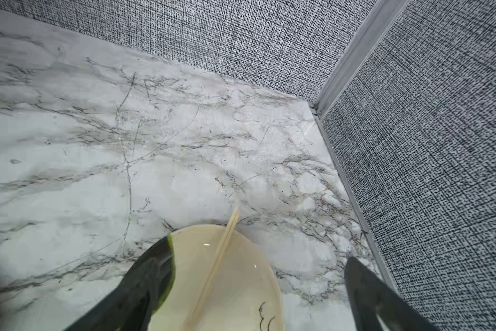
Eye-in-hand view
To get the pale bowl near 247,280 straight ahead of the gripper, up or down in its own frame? down
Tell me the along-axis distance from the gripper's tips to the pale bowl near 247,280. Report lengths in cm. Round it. 6 centimeters
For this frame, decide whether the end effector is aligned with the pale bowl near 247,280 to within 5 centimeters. no
